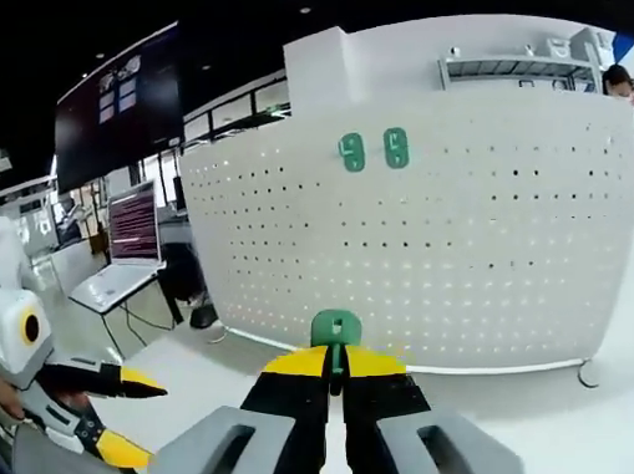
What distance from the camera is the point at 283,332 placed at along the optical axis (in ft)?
1.458

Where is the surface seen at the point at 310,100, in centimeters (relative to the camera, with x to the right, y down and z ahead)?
(-8.3, -150.2, 262.7)

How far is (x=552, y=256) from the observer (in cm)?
21.2

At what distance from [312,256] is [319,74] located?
2.782m

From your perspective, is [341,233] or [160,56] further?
[160,56]

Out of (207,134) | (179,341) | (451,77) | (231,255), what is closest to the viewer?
(231,255)

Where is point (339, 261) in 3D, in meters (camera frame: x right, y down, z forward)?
(0.029, 0.033, 0.344)

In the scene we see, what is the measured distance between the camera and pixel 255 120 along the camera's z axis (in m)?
3.881

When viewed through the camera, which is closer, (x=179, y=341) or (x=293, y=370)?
(x=293, y=370)

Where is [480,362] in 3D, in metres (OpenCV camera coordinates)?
(0.228, 0.184, 0.293)

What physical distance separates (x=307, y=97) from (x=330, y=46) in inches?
25.89

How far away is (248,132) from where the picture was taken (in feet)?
1.137

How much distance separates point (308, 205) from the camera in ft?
1.110

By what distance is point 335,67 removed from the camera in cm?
237.9

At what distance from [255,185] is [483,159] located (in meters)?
0.297

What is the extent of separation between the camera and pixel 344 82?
2400mm

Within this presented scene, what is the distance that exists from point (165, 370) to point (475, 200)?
1.889 feet

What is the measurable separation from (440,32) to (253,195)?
2890 mm

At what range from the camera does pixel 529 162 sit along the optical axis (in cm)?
19.9

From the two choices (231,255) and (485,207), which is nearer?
(485,207)

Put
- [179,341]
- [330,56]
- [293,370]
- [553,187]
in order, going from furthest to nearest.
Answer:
[330,56]
[179,341]
[553,187]
[293,370]

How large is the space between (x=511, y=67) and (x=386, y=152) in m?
2.520

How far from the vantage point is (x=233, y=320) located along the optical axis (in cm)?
50.8
